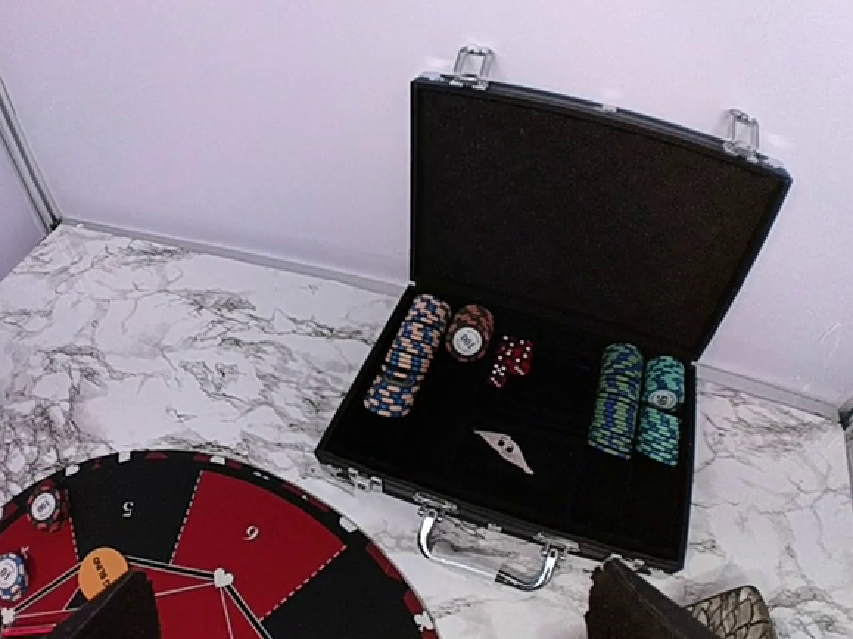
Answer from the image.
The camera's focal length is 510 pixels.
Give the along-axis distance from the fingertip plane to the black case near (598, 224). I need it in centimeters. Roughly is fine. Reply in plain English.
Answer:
32 centimetres or so.
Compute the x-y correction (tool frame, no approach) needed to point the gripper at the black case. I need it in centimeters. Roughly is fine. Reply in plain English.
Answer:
19 centimetres right and 1 centimetre up, then it's aligned.
